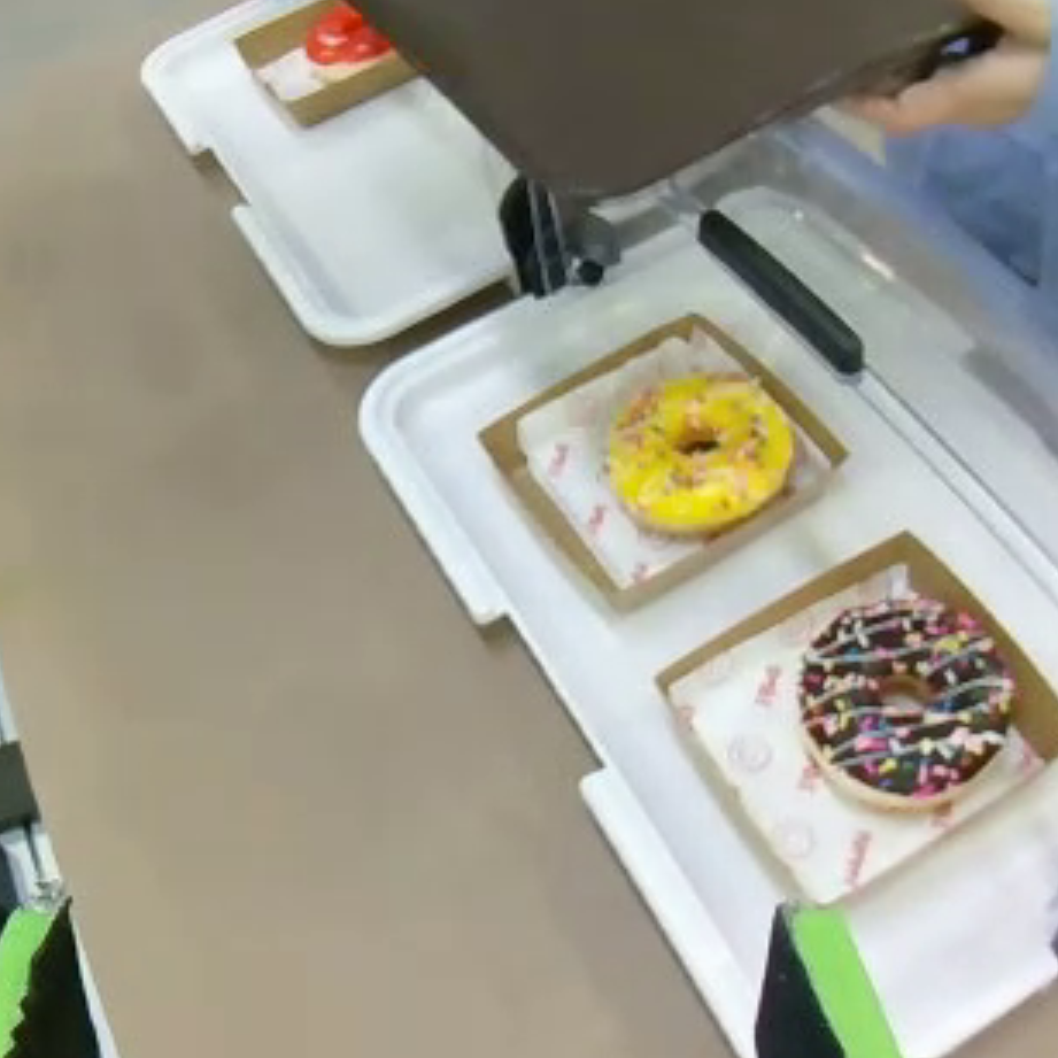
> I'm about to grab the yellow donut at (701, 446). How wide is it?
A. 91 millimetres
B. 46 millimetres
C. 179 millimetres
A
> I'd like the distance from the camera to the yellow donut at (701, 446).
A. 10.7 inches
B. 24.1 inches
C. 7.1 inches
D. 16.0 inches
B
